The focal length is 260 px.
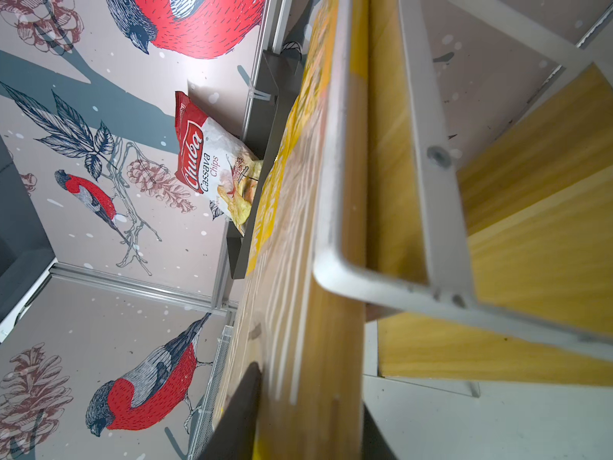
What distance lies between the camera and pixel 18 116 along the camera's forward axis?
0.503 meters

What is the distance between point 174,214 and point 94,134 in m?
0.233

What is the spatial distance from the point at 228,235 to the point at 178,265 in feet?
0.972

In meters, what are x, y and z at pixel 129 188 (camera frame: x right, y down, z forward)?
(-0.443, -0.096, 0.624)

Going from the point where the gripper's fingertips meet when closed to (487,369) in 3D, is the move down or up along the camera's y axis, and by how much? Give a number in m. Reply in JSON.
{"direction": "down", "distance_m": 0.058}

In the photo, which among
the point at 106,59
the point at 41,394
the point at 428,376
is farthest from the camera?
the point at 41,394

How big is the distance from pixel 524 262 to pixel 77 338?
1046mm

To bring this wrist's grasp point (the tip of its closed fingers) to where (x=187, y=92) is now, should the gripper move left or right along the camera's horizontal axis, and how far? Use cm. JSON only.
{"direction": "left", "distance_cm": 21.6}

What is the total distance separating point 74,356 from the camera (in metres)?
0.719

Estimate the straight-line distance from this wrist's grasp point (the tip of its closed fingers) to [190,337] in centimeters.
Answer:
90.3

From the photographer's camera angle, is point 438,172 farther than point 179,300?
No

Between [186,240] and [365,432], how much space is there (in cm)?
76.7

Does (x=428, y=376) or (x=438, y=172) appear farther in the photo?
(x=428, y=376)

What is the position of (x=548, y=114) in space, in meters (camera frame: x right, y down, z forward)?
(0.197, -0.089, 0.217)

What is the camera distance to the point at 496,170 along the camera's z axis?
251mm

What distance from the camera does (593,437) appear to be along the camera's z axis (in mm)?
267

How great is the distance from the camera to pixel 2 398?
0.622 m

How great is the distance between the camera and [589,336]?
70mm

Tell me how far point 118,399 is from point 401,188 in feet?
3.117

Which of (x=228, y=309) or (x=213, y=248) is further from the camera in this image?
(x=228, y=309)

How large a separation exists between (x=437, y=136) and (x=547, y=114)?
0.725ft

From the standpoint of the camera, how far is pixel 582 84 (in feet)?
0.651

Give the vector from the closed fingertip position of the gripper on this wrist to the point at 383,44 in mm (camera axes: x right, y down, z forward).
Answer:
(35, -119, 9)

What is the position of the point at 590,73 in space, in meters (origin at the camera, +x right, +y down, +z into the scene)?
(0.208, -0.108, 0.195)

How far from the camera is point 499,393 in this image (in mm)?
358

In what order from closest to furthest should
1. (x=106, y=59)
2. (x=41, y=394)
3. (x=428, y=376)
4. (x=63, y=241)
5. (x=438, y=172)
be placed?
1. (x=438, y=172)
2. (x=428, y=376)
3. (x=106, y=59)
4. (x=41, y=394)
5. (x=63, y=241)

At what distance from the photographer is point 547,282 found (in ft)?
0.627
